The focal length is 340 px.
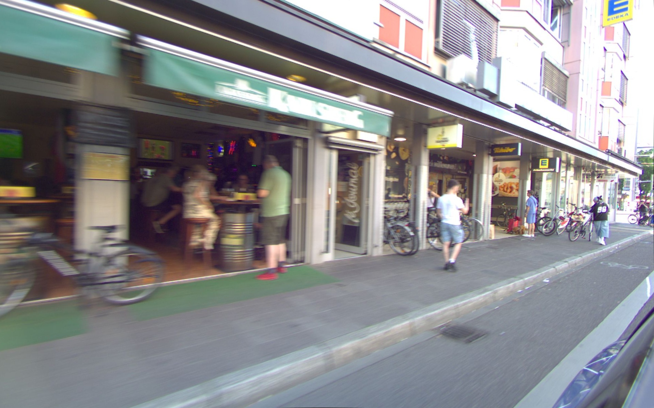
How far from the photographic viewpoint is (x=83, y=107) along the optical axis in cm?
381

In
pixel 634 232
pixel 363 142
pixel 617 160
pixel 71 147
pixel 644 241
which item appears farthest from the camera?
pixel 617 160

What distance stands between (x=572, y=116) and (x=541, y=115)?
8.29 ft

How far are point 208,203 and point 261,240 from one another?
3.24 feet

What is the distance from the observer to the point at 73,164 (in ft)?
26.1

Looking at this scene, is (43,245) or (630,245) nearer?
(43,245)

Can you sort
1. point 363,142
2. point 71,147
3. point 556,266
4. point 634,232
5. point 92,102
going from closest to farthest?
point 92,102 < point 363,142 < point 556,266 < point 71,147 < point 634,232

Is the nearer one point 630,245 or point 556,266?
point 556,266

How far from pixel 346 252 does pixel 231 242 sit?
111 inches

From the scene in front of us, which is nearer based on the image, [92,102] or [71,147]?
[92,102]

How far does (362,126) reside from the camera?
14.3ft

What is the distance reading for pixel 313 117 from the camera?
3779mm

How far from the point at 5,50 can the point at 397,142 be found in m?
10.9

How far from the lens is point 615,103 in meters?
19.1

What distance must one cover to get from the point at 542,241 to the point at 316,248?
8345 millimetres

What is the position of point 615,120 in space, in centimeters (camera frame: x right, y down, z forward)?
(1664, -438, 1920)

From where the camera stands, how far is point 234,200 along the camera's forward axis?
5.25 metres

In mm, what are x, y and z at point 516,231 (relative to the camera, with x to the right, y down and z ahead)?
(7253, 1130, 12671)

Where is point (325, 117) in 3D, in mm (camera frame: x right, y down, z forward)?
(38, -935, 3972)

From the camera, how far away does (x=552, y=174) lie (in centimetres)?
1487

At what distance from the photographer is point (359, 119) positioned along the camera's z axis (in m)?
4.32

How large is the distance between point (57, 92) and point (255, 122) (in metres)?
2.46

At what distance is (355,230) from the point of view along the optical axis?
7.50 metres
